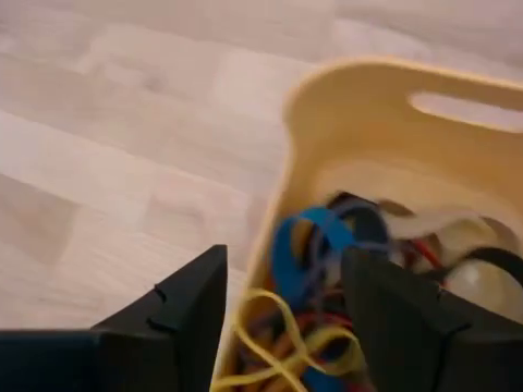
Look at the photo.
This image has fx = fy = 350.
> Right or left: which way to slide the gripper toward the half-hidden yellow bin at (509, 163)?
right
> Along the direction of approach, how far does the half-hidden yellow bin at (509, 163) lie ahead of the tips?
around 2.3 inches
